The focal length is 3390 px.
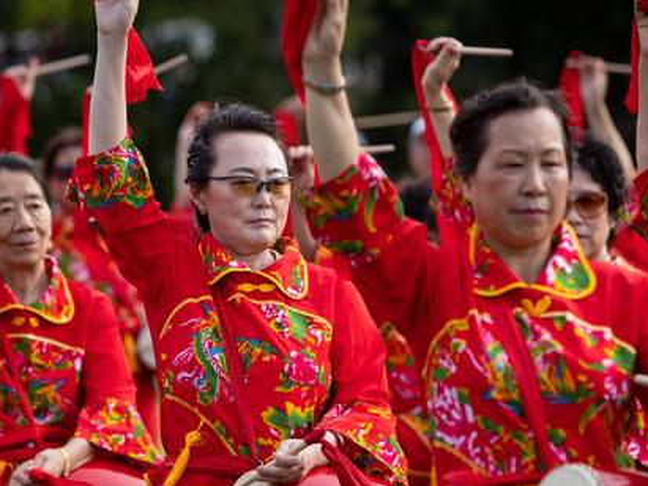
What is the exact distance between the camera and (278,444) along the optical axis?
8563 mm

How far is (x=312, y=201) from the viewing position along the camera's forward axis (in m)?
8.05

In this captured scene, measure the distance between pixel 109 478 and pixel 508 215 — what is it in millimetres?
3160

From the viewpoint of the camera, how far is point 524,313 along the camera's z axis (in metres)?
7.52

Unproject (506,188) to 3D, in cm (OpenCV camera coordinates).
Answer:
(41, -12, 753)

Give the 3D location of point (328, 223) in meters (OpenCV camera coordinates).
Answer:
(0.01, -0.05, 7.95)

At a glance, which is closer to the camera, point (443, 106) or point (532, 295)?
point (532, 295)

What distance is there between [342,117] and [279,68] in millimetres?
20813

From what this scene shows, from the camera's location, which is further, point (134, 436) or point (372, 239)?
point (134, 436)

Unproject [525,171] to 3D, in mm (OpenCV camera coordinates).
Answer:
(449, -160, 7553)

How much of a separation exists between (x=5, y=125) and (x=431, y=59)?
4685mm

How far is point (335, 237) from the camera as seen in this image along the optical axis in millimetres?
7979

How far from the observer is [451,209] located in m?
10.2

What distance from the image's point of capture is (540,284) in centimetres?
757

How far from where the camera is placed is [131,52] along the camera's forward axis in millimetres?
9210

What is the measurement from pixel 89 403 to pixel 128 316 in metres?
4.78

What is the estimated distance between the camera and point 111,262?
15672mm

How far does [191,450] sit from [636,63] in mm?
1551

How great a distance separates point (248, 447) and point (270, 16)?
20839mm

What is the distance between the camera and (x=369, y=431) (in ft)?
28.2
